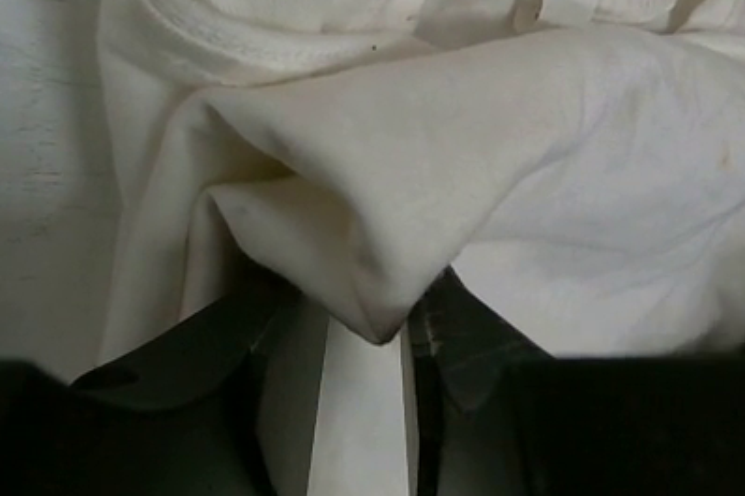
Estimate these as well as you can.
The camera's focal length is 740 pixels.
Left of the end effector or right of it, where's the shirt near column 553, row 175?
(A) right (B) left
(A)
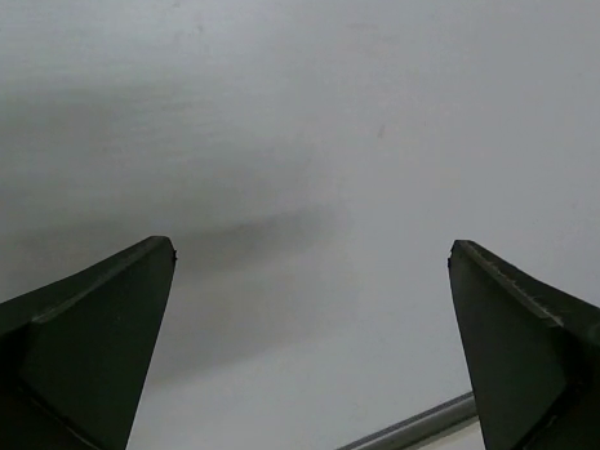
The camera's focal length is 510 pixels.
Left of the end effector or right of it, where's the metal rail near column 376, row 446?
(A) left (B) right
(B)
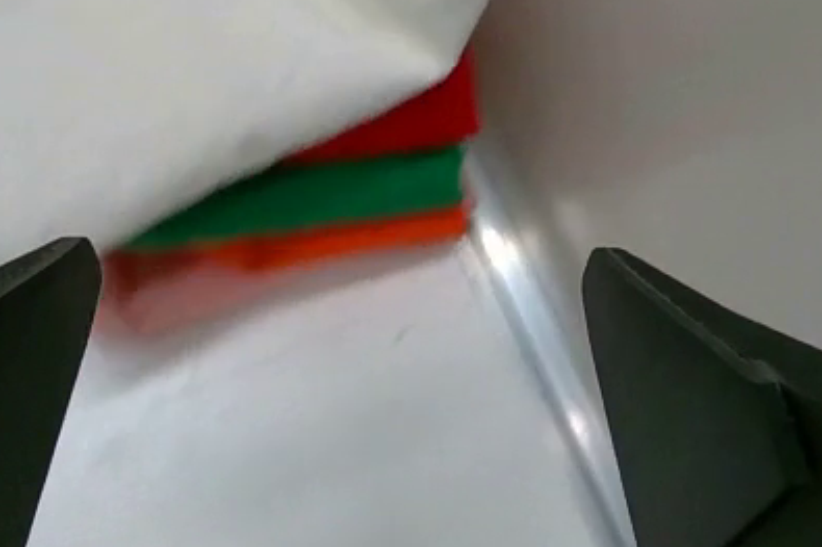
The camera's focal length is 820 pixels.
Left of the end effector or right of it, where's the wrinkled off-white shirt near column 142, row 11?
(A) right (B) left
(B)
